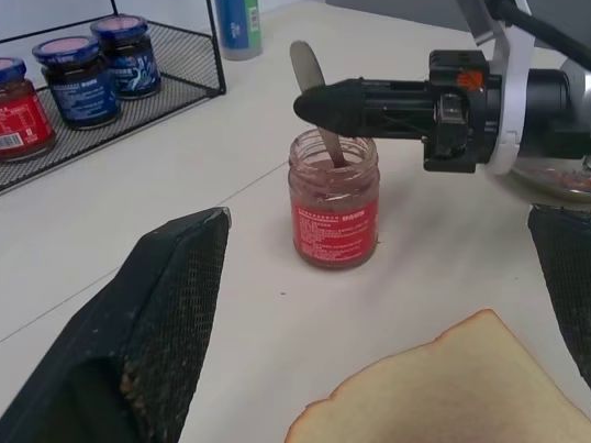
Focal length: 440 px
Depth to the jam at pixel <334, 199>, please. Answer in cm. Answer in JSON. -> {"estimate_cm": 24.5}
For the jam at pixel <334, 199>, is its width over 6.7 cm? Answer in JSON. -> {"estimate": false}
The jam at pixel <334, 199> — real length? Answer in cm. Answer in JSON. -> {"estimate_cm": 8.7}
